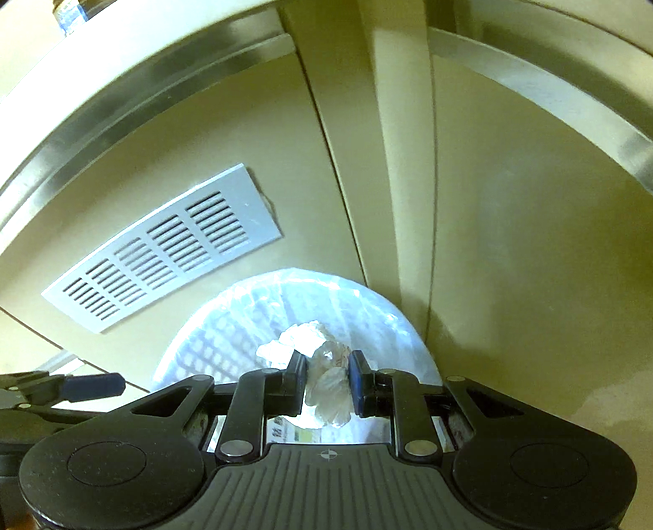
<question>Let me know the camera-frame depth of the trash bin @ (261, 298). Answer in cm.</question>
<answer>27.6</answer>
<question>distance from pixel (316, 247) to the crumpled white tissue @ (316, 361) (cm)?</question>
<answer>18.1</answer>
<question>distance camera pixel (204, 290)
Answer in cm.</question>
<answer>28.6</answer>
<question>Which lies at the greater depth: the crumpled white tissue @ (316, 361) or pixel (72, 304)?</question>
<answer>pixel (72, 304)</answer>
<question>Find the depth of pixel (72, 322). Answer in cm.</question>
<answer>24.0</answer>
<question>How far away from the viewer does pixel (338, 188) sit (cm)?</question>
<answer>25.9</answer>
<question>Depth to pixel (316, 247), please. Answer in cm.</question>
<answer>29.9</answer>
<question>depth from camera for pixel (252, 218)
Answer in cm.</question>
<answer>24.7</answer>
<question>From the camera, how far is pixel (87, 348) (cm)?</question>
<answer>27.4</answer>
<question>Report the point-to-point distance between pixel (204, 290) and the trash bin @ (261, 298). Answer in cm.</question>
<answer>6.1</answer>
